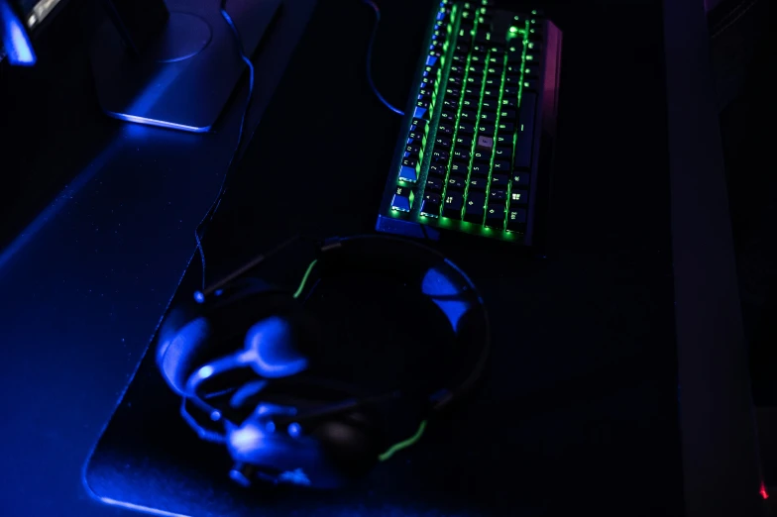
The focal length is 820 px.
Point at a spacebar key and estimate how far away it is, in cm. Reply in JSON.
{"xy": [525, 131], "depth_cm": 73.3}
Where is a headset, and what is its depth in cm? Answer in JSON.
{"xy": [287, 380], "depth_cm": 53.6}
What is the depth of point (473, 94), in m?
0.755
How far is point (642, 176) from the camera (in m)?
0.749
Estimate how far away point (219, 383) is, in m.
0.557
